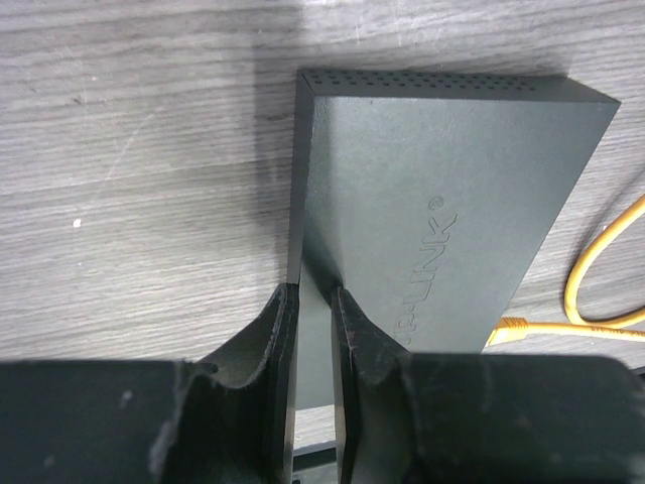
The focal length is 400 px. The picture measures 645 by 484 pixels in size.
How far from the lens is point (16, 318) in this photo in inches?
6.11

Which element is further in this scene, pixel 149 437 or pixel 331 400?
pixel 331 400

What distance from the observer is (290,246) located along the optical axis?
15.1 cm

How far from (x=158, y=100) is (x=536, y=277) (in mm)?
201

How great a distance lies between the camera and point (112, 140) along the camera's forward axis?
0.394 ft

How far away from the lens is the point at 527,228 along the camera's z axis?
145 millimetres

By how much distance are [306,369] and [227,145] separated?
104mm

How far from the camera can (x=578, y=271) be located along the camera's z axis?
0.209m

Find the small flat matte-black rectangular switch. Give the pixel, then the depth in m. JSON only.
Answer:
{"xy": [433, 182], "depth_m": 0.123}

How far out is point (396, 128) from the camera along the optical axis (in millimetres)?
110

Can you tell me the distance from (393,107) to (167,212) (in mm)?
85

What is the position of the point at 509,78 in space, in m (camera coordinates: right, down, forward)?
(0.062, -0.055, 0.130)

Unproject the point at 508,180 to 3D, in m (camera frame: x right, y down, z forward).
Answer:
(0.060, -0.021, 0.129)

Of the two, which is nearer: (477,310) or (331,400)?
(477,310)

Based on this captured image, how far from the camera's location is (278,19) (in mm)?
109

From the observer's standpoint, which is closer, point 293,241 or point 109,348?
point 293,241

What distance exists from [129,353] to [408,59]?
0.558 ft

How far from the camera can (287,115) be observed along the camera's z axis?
0.418 ft
